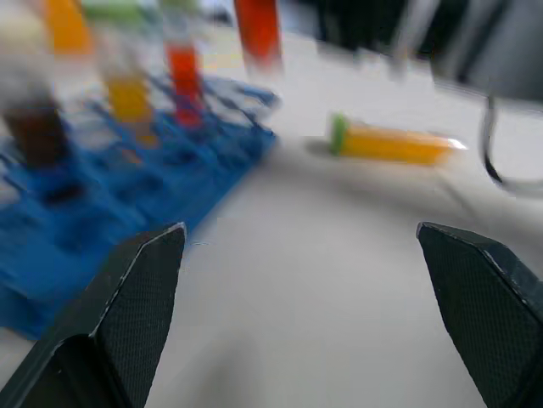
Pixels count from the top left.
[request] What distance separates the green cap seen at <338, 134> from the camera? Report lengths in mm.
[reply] approximately 299mm
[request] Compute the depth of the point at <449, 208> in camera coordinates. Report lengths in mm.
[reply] approximately 255mm
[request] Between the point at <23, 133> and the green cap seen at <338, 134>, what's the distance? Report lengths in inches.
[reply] approximately 9.0in
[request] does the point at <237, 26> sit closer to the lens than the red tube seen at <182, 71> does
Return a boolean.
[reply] true
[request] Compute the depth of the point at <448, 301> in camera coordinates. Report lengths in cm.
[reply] approximately 8.5cm
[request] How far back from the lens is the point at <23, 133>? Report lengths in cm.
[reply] approximately 17.1cm
